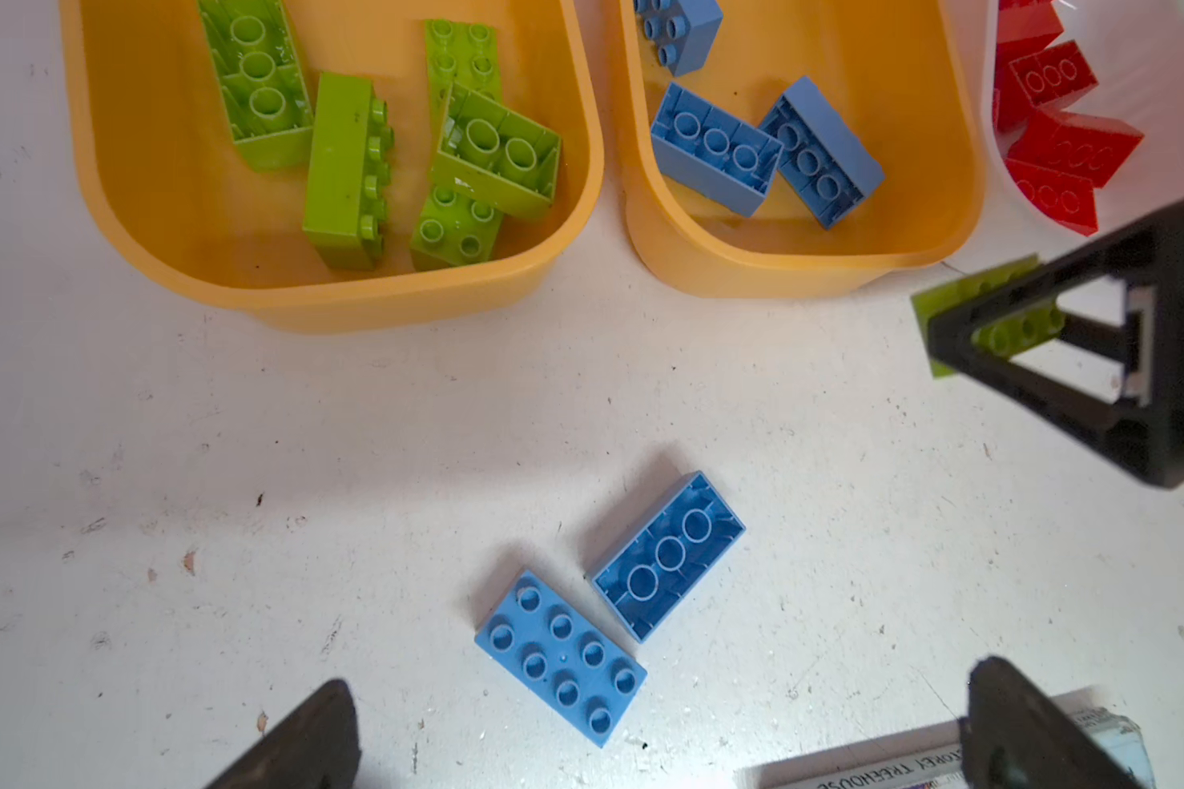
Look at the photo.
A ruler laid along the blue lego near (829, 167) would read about 64 mm.
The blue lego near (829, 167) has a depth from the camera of 280 mm.
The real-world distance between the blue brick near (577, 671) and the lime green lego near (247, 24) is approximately 282 mm.
